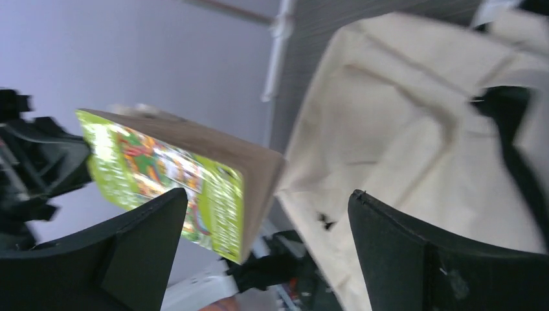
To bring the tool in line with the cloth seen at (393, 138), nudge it right.
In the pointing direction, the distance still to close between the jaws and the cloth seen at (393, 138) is 126 millimeters.
